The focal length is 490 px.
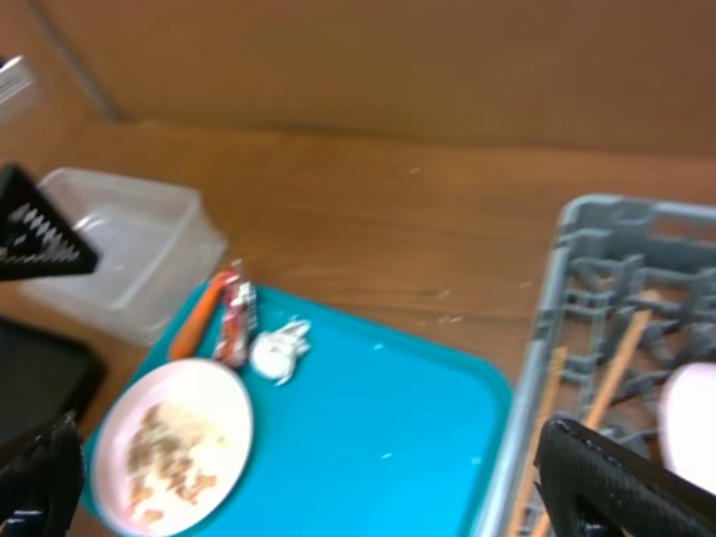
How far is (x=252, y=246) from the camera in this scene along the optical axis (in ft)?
2.224

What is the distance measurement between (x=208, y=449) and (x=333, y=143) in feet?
1.611

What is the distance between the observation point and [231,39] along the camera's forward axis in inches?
27.92

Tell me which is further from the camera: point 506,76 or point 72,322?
point 72,322

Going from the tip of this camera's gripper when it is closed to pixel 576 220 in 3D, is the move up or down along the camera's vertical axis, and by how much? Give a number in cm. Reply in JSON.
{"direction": "up", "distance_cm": 8.1}

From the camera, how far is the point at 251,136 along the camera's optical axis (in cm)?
83.7

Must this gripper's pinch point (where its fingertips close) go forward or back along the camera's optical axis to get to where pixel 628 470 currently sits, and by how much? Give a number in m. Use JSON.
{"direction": "back", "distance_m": 0.020}

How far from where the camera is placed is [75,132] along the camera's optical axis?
98.5 centimetres

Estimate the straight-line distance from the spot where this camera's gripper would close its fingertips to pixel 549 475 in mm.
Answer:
46

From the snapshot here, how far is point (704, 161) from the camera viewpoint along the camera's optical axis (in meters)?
0.601

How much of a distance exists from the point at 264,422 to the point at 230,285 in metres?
0.168

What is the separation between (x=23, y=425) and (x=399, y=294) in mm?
505

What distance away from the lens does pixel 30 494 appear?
0.073 meters

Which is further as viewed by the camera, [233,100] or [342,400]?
[233,100]

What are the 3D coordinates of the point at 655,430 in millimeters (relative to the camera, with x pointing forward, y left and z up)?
(428, -247, -135)

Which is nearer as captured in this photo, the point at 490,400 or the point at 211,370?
the point at 490,400

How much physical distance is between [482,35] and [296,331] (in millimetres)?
408

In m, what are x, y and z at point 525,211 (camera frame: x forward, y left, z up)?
(0.614, -0.203, 0.070)

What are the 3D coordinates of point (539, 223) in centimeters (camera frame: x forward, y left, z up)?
(59.9, -21.4, 5.4)

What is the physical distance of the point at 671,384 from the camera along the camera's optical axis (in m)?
0.365

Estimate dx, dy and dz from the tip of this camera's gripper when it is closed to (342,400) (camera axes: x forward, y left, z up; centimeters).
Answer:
(41.7, 0.8, -10.5)

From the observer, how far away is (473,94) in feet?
2.115

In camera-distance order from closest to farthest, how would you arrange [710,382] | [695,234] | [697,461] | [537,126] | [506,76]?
[697,461] < [710,382] < [695,234] < [506,76] < [537,126]

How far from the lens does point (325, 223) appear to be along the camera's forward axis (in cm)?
67.5

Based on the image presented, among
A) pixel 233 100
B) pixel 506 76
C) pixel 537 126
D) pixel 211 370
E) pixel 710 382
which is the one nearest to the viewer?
pixel 710 382

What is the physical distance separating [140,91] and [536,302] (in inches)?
31.40

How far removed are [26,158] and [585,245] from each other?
0.999 m
